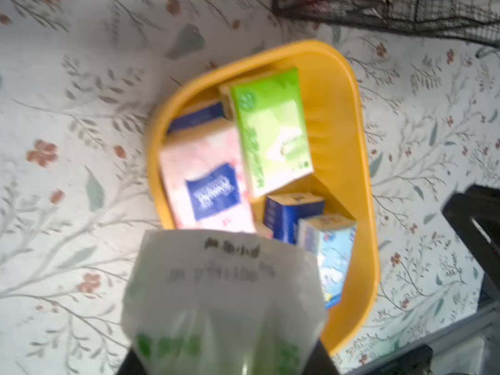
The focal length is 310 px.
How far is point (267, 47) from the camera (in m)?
0.26
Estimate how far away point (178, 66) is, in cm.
22.9
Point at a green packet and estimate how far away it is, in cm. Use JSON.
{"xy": [265, 106], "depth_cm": 19.4}
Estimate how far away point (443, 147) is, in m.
0.40
